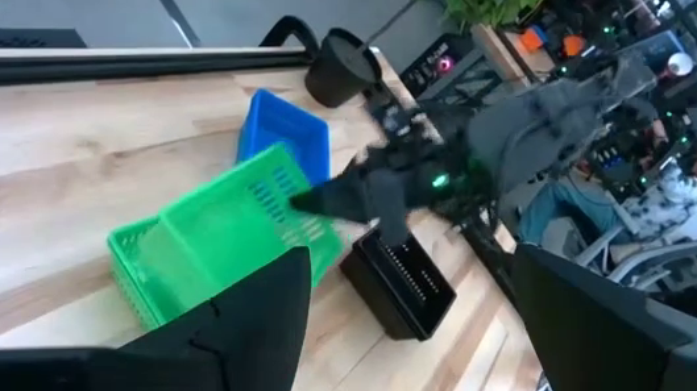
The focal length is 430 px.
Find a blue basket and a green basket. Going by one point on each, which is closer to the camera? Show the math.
Blue basket: at (279, 123), depth ≈ 59.7 cm
Green basket: at (229, 227), depth ≈ 39.2 cm
Depths: 39.2 < 59.7
Answer: green basket
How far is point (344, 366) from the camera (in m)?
0.521
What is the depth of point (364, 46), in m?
0.785
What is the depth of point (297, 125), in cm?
60.8
